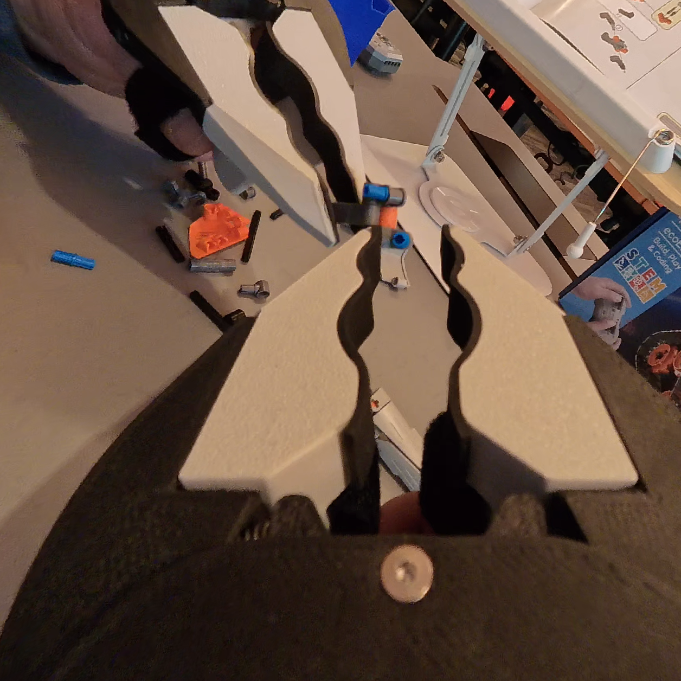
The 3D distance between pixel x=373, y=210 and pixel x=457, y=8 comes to 11 inches.
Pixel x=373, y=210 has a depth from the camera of 6 inches.
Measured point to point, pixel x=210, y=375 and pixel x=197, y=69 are 5 inches apart.
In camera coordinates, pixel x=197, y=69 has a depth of 6 inches.
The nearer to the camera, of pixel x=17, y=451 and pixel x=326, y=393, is pixel x=326, y=393.
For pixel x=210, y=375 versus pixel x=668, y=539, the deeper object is pixel x=210, y=375.
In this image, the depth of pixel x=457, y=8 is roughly 12 inches.
